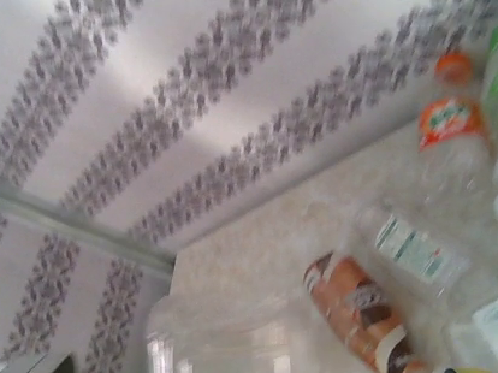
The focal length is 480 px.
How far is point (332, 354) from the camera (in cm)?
48.3
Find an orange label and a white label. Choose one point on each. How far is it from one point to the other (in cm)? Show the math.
Orange label: at (450, 118), depth ≈ 40.0 cm
White label: at (408, 246), depth ≈ 38.1 cm
Difference in the image plane ≈ 11.6 cm
Depth difference = 40.0 - 38.1 = 1.9 cm
Distance = sqrt(difference in the image plane^2 + depth difference^2) = sqrt(11.6^2 + 1.9^2) = 11.8 cm
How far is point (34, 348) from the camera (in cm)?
76.7
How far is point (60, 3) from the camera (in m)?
0.474
